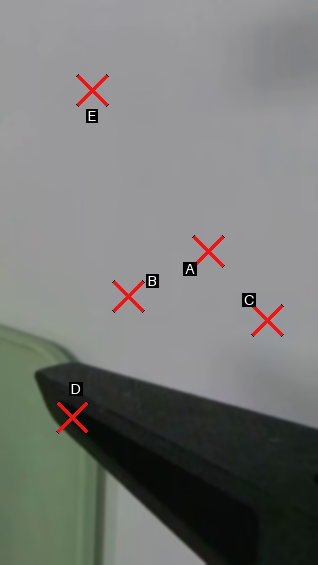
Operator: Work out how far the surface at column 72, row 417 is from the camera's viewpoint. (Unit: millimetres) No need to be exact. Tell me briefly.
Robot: I'd say 110 mm.
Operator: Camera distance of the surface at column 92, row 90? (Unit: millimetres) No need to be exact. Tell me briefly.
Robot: 260 mm from the camera.
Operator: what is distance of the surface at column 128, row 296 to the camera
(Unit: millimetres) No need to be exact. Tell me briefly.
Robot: 257 mm, roughly.
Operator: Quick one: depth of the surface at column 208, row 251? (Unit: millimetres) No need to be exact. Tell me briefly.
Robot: It's 231 mm away.
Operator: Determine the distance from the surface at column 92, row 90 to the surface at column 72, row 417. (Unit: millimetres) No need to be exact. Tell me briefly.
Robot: ~179 mm
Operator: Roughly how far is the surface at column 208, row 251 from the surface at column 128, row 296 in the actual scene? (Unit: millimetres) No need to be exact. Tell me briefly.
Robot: Approximately 42 mm.
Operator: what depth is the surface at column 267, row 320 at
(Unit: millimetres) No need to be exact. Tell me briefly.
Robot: Estimated at 219 mm.
